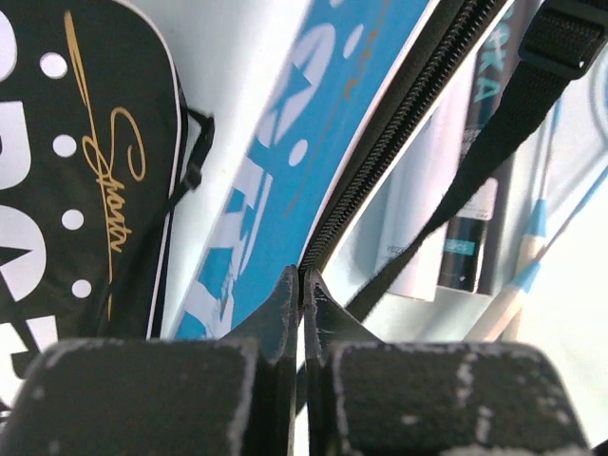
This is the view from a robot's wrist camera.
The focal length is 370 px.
Of the spot at pixel column 506, row 256 and the spot at pixel column 316, row 266, the one in front from the camera's view is the spot at pixel column 316, row 266.
Along the camera's viewing axis, the spot at pixel column 79, row 108 is 33.5 centimetres out.
The Euclidean distance from the spot at pixel column 316, row 266 to the spot at pixel column 172, row 325 measures 27.8 centimetres.
The distance between the lens and the spot at pixel column 246, row 13 is 39.6 centimetres.
In the real scene, the spot at pixel column 246, row 13 and the spot at pixel column 79, row 108 are separated by 19.7 centimetres, point to point.
The spot at pixel column 172, row 325 is at a depth of 36.5 centimetres.
From where the picture was taken, the spot at pixel column 238, row 127 is about 38.9 centimetres away.
